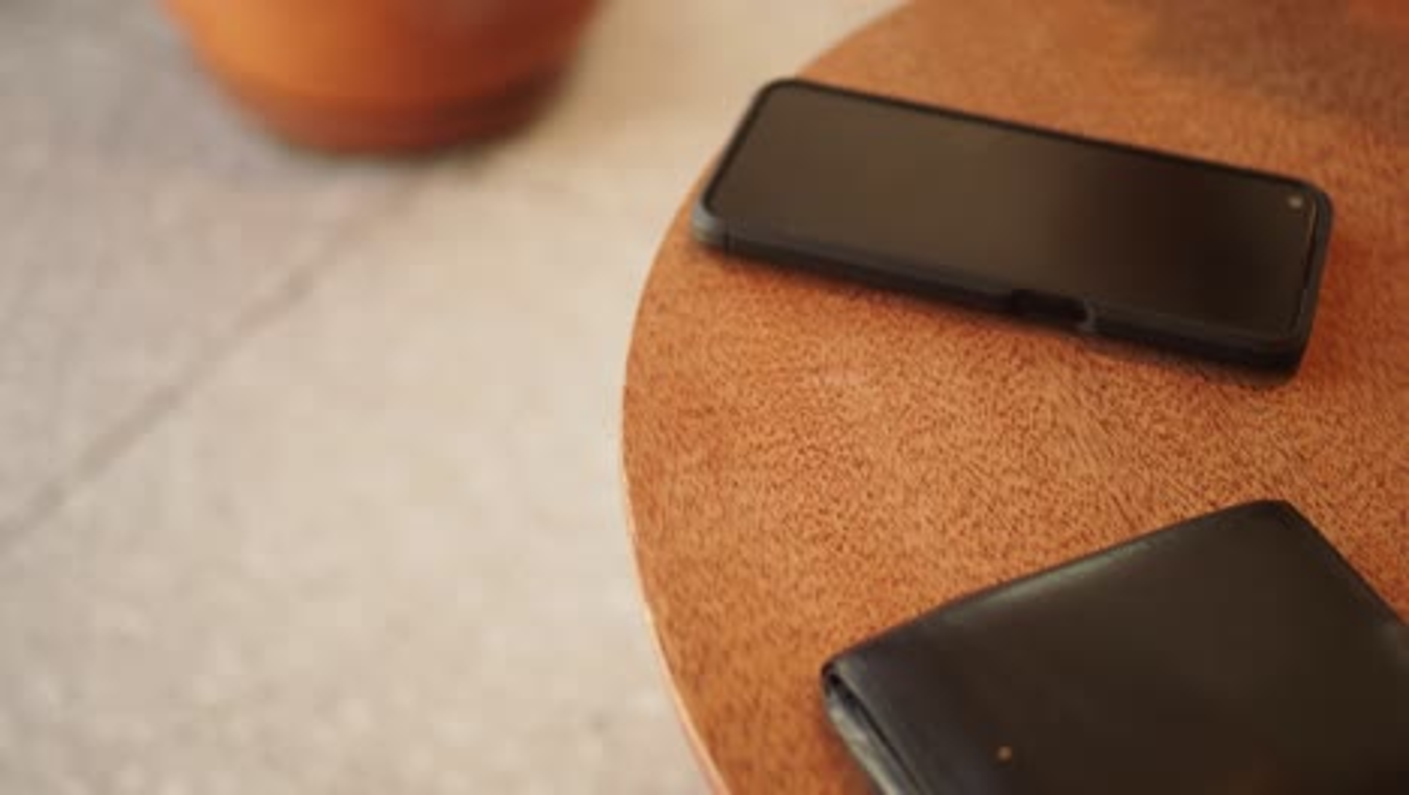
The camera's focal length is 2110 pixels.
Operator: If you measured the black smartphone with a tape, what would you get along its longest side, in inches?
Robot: 6.0 inches
